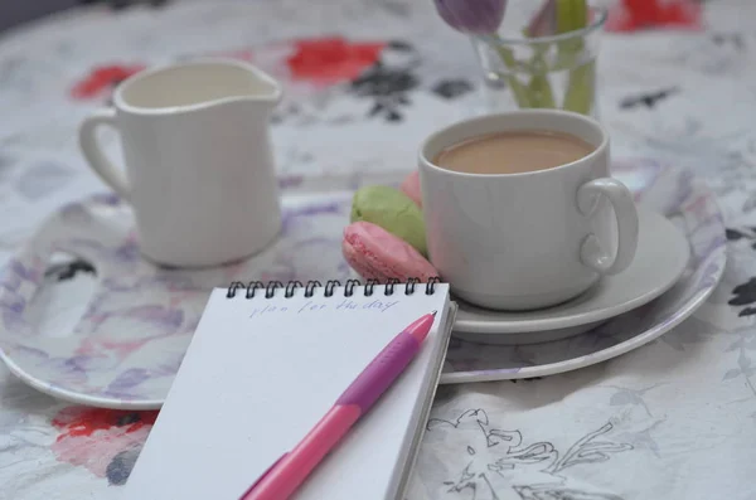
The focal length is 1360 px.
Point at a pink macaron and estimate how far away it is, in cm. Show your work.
Position in the image: (383, 255)
Edge pixels: (344, 238), (436, 276)
Apparent size = √((436 - 344)² + (276 - 238)²) = 100 px
Real size ≈ 4.5 cm
Distance from the camera = focal length · real size / apparent size = 1360 · 4.5 / 100 = 61.2 cm
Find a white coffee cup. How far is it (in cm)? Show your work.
Position in the image: (526, 218)
Edge pixels: (425, 213), (636, 223)
Apparent size = √((636 - 425)² + (223 - 213)²) = 211 px
Real size ≈ 9.4 cm
Distance from the camera = focal length · real size / apparent size = 1360 · 9.4 / 211 = 60.6 cm
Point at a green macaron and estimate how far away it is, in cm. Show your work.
Position in the image: (391, 213)
Edge pixels: (357, 192), (425, 237)
Apparent size = √((425 - 357)² + (237 - 192)²) = 82 px
Real size ≈ 3.9 cm
Distance from the camera = focal length · real size / apparent size = 1360 · 3.9 / 82 = 64.7 cm
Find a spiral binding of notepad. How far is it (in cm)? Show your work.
Position in the image: (329, 287)
Edge pixels: (228, 290), (440, 280)
Apparent size = √((440 - 228)² + (290 - 280)²) = 212 px
Real size ≈ 9.5 cm
Distance from the camera = focal length · real size / apparent size = 1360 · 9.5 / 212 = 60.9 cm
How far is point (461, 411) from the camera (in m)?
0.565
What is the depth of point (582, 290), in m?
0.614
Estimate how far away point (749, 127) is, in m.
0.810
